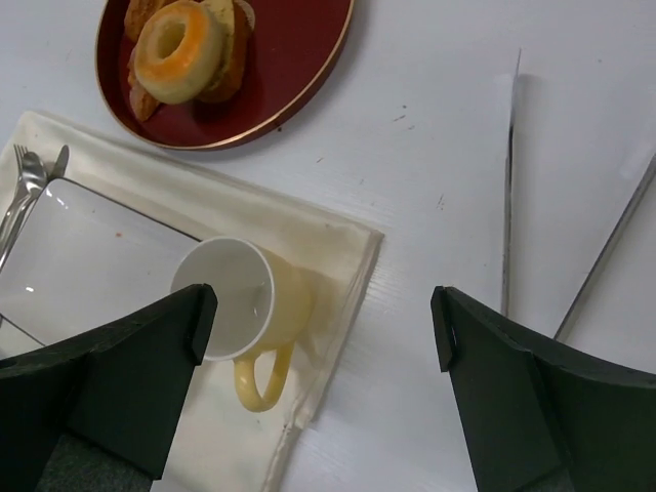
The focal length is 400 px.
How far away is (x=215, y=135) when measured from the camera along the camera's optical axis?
405 millimetres

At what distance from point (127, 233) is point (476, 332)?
1.264 ft

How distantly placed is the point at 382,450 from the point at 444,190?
0.212 metres

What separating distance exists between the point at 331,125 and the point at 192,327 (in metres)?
0.279

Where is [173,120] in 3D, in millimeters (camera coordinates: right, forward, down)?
(-174, 425, -130)

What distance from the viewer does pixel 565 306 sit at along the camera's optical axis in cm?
29.1

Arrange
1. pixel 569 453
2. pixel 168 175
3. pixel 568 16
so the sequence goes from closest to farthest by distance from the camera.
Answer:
1. pixel 569 453
2. pixel 568 16
3. pixel 168 175

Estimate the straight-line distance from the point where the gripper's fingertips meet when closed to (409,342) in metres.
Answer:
0.189

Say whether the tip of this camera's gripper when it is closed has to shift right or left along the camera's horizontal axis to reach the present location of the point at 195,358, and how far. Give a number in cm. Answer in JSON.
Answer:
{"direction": "left", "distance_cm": 4.3}

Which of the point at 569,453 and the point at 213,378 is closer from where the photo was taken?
the point at 569,453

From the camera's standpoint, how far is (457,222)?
32.4 cm

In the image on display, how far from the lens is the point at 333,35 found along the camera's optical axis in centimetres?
38.7

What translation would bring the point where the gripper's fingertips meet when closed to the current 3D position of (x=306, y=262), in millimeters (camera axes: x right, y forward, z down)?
(-20, 198, -2)

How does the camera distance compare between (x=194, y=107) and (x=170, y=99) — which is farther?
(x=194, y=107)

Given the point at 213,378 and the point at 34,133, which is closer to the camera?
the point at 213,378

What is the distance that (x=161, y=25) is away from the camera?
37.3 cm

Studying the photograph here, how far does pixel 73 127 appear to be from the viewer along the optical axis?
1.504 feet

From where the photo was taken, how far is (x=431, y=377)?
30.8cm

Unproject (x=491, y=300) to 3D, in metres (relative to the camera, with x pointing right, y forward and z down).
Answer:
(0.118, 0.306, 0.044)

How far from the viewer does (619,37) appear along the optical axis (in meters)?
0.316

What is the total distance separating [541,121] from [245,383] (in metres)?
0.298

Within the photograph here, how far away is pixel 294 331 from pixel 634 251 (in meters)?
0.254

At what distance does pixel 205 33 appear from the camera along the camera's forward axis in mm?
359

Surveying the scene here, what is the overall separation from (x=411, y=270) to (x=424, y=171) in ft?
0.277

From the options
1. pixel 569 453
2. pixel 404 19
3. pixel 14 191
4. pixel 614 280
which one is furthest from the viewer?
pixel 14 191

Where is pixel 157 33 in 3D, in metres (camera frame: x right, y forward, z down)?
(-0.168, 0.373, -0.196)

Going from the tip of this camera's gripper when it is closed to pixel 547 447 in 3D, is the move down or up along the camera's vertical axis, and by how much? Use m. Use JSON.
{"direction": "down", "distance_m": 0.018}
